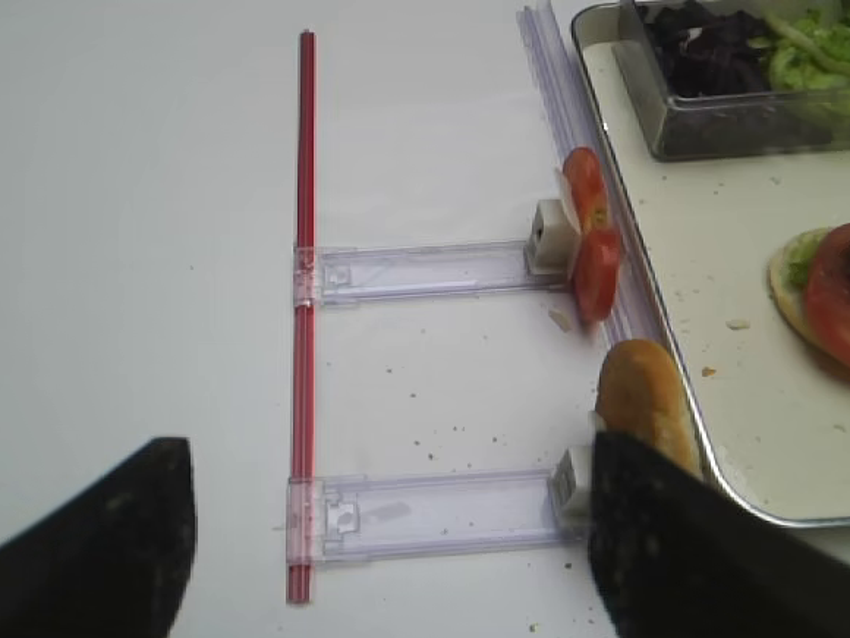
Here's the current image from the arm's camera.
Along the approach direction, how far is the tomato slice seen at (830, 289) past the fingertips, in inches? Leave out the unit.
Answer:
9.1
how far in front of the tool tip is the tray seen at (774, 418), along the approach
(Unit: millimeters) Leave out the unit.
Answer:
203
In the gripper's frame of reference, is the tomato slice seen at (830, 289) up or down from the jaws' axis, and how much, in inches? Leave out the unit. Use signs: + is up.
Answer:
-1.8
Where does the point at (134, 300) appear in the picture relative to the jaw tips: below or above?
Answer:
above
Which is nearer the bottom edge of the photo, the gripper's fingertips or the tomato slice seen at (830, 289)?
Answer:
the gripper's fingertips
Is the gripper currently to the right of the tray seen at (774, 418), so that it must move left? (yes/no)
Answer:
no
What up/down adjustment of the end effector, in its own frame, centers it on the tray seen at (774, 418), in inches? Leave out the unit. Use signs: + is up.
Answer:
-4.0
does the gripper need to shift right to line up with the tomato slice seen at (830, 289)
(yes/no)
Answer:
yes
